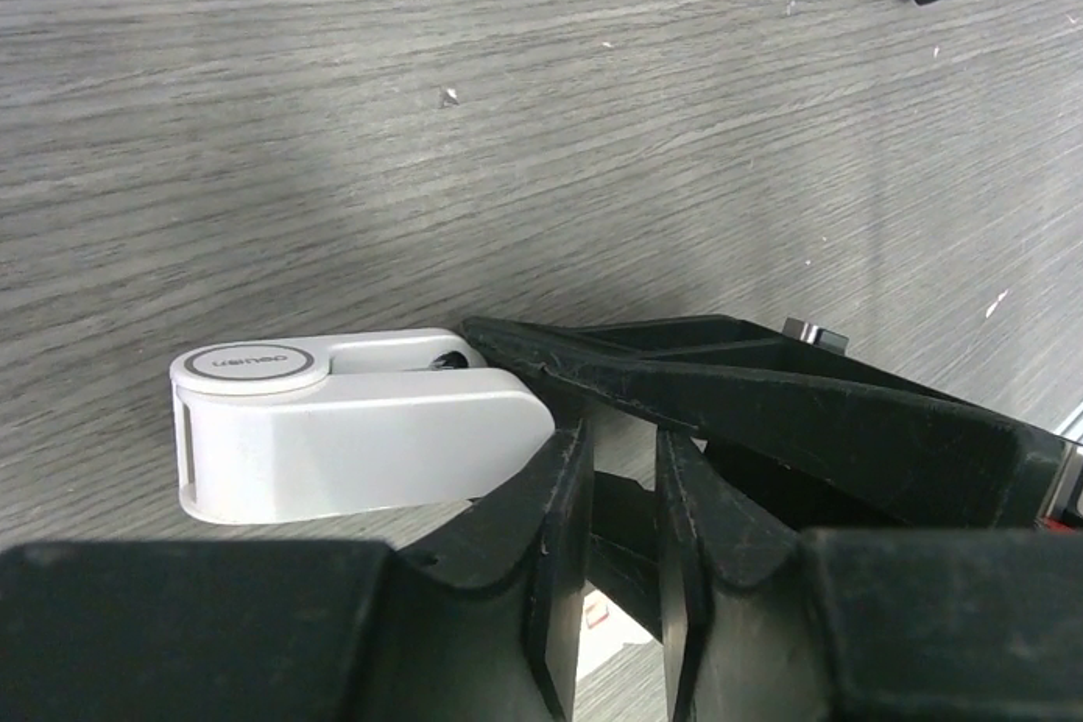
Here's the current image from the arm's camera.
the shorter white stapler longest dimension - 6.5 cm
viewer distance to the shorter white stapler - 11.9 cm
